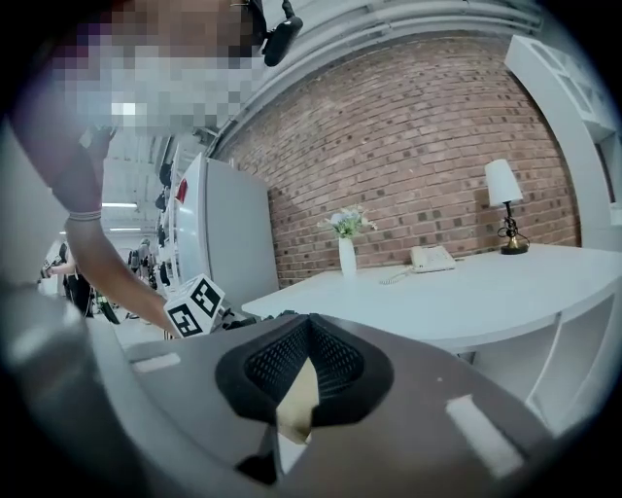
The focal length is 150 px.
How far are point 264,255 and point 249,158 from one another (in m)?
1.198

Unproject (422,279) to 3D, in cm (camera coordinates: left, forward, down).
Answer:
(-37.1, 41.3, 12.1)

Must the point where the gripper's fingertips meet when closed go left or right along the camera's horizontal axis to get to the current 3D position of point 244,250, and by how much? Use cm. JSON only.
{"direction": "left", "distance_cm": 44.5}

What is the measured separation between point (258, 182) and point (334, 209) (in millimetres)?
691

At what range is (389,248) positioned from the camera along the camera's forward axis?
0.763 meters

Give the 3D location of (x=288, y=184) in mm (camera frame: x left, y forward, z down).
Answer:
(189, 1158, -490)

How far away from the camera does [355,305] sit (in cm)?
35.8

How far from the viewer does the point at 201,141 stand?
1.718 meters

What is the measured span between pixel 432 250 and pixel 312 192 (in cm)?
83.0

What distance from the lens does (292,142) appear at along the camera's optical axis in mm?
1135

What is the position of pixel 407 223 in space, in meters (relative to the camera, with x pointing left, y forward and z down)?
(-0.524, 0.708, -0.110)

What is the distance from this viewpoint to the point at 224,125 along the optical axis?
148.9 centimetres

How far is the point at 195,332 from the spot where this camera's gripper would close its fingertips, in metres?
0.196

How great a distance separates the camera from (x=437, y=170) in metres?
0.602

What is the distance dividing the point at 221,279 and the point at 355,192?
3.164 feet

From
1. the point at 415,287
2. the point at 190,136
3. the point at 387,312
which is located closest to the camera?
the point at 387,312

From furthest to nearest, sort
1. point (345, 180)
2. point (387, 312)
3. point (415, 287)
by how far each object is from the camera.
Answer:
point (345, 180) → point (415, 287) → point (387, 312)

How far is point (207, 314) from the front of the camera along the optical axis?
18.6cm

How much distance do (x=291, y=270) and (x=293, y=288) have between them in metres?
0.510

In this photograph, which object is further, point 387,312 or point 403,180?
point 403,180

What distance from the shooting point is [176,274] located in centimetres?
95.8

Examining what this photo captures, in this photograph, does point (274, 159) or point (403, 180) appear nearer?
point (403, 180)

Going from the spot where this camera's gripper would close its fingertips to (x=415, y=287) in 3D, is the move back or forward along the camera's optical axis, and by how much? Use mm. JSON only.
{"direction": "forward", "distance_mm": 266}

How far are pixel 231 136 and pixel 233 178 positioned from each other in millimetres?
1580

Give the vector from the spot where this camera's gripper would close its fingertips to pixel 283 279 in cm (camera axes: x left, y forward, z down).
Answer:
(22.4, 108.7, 24.9)

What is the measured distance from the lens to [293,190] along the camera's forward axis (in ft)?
3.692

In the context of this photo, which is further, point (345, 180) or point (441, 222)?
point (345, 180)
